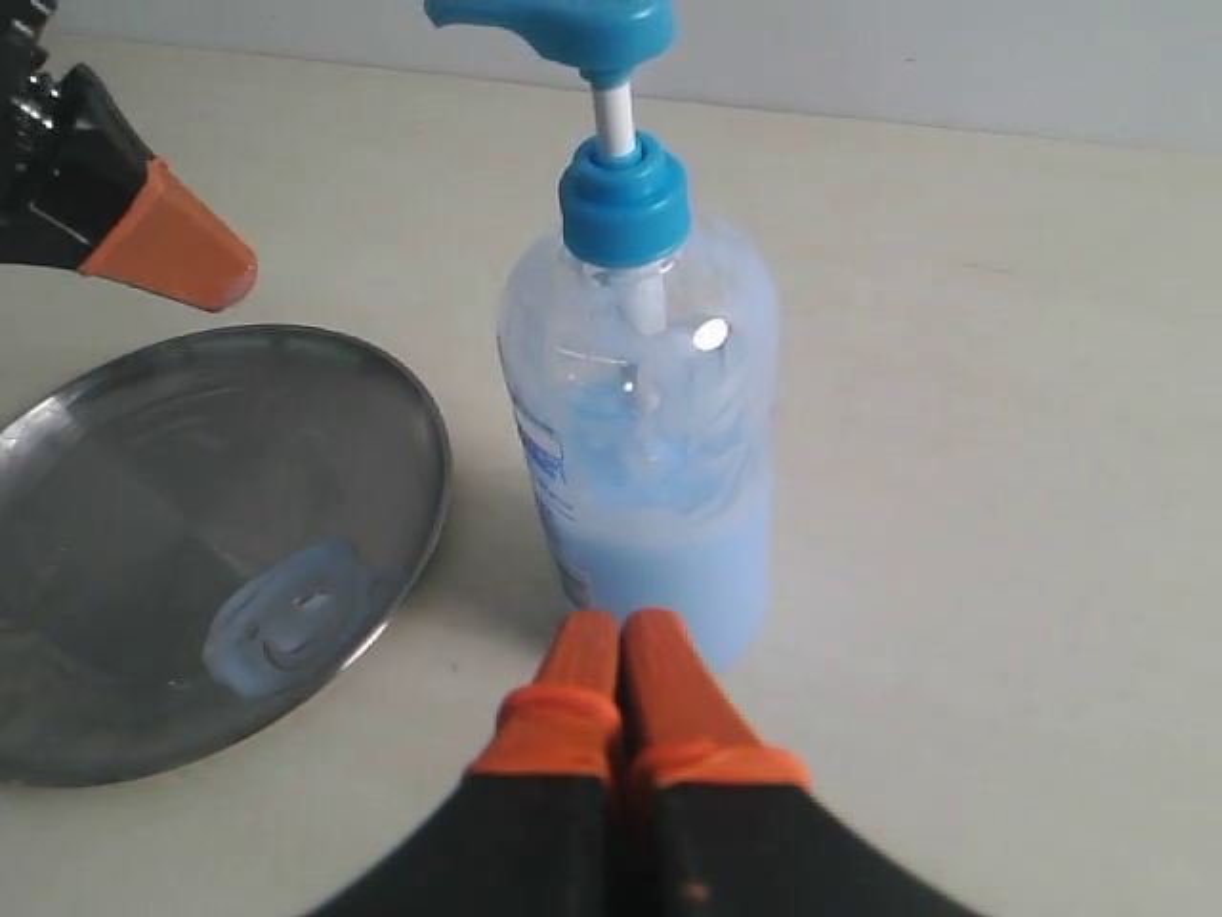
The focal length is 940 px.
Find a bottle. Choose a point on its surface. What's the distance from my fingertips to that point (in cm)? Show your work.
Where the fingertips would meet: at (620, 686), depth ≈ 12.0 cm
Bottle: at (652, 440), depth ≈ 27.1 cm
Ahead = object depth - fingertip depth = 27.1 - 12.0 = 15.1 cm
Right of the fingertips ≈ 1.1 cm
Down from the fingertips ≈ -2.8 cm
Straight-line distance = √(ahead² + right² + down²) = √(15.1² + 1.1² + (-2.8)²) = 15.4 cm
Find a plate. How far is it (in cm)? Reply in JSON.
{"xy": [132, 497], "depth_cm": 48.1}
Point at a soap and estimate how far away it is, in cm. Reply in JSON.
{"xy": [296, 612], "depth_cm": 42.5}
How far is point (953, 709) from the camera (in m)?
0.367
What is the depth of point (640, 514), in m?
0.293
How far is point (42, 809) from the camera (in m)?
0.378
